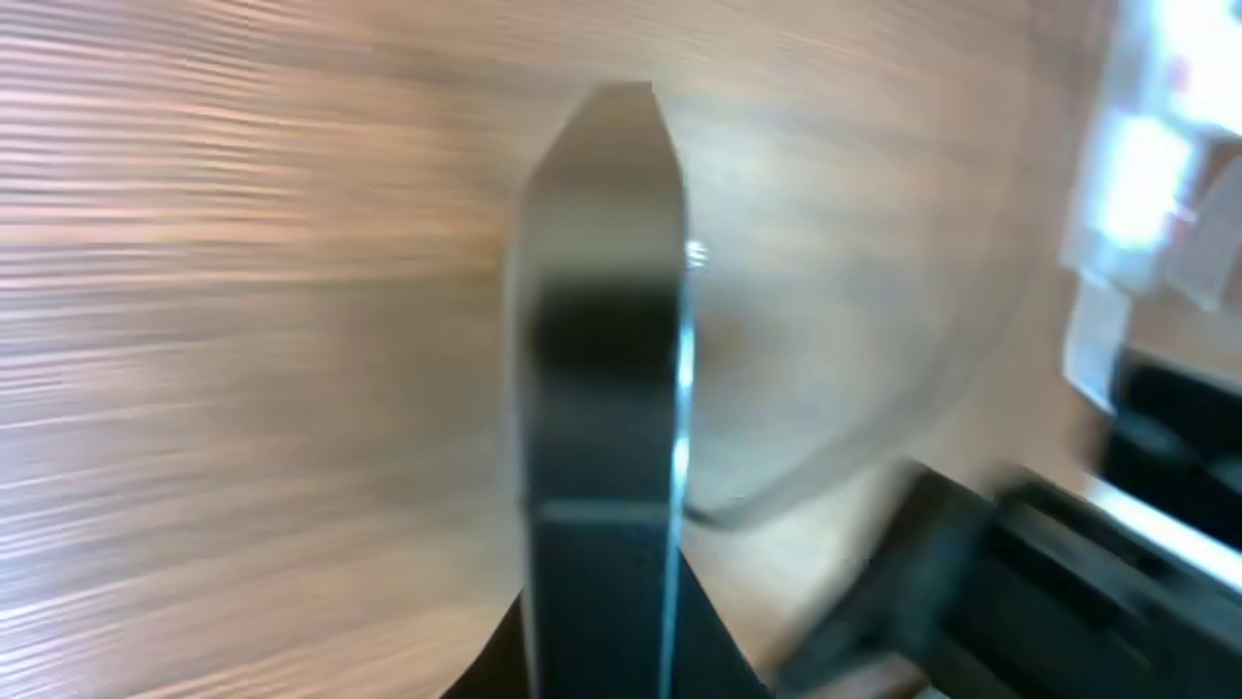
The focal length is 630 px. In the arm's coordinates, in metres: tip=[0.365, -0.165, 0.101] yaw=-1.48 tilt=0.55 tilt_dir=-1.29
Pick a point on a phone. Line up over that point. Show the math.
Phone: pixel (604, 350)
Going straight down, the gripper lands at: (420, 346)
Offset right in the image ≈ -0.017 m (measured parallel to the ground, though from here the point appears right of the landing spot)
Offset up in the image ≈ 0.048 m
Image right, in the arm's axes = (cos(yaw), sin(yaw)) = (cos(-1.48), sin(-1.48)) = (0.091, -0.996)
Image up, in the arm's axes = (-sin(yaw), cos(yaw)) = (0.996, 0.091)
Move = offset right × image right + offset up × image up = -0.017 × (0.091, -0.996) + 0.048 × (0.996, 0.091) = (0.046, 0.021) m
New position = tip + move = (0.365, -0.165) + (0.046, 0.021) = (0.411, -0.144) m
Distance to move = √(0.046² + 0.021²) = 0.051 m
Already lined up (within 0.02 m)? 0.051 ≥ 0.02, so no
